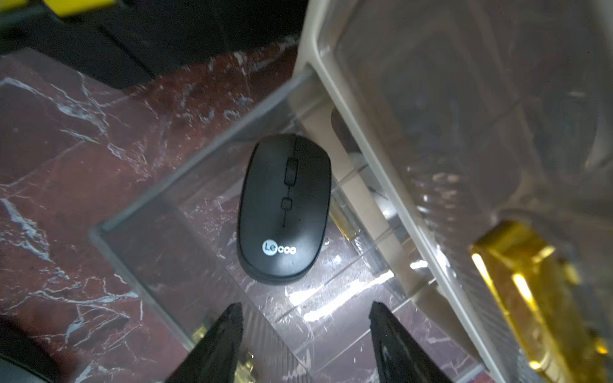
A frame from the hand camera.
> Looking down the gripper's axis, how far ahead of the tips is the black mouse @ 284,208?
The black mouse @ 284,208 is 0.053 m ahead.
